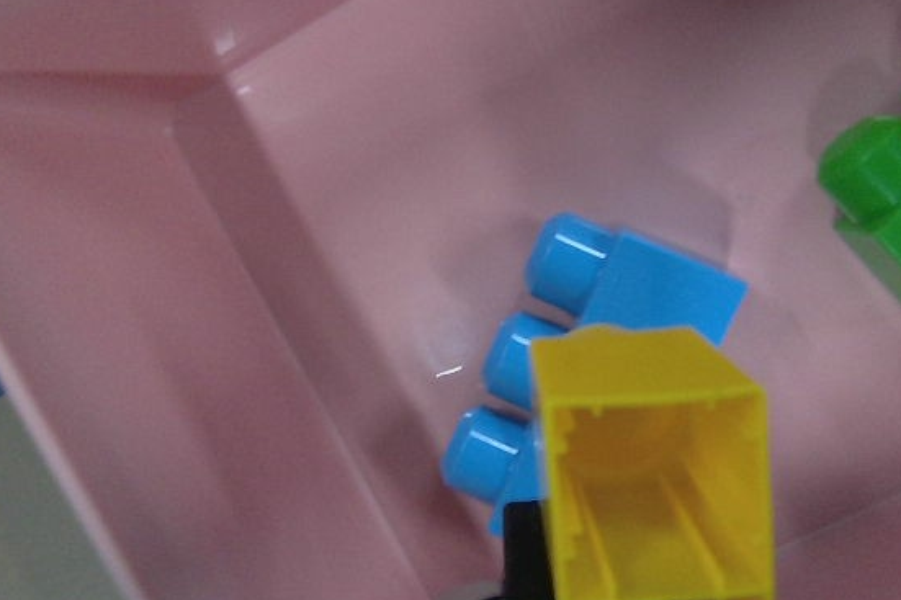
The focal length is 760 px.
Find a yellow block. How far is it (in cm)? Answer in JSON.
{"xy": [653, 419], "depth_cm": 14.6}
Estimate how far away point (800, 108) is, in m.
0.230
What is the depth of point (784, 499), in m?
0.246
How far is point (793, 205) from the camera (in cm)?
23.4
